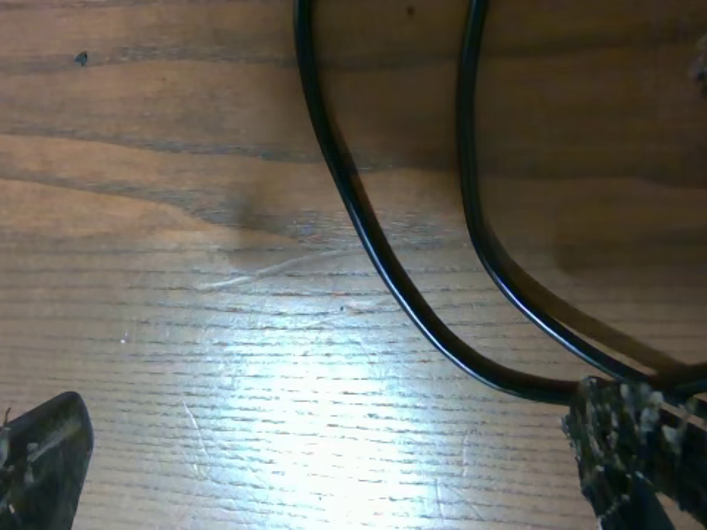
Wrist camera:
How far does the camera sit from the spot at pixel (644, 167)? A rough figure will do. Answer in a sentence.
That's 12 cm.
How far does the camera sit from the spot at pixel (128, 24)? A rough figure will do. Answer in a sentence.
That's 13 cm.
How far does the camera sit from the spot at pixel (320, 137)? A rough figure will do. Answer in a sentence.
That's 13 cm.
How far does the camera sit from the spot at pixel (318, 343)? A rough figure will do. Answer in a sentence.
That's 14 cm.
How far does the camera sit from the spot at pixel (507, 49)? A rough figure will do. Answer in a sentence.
That's 12 cm.
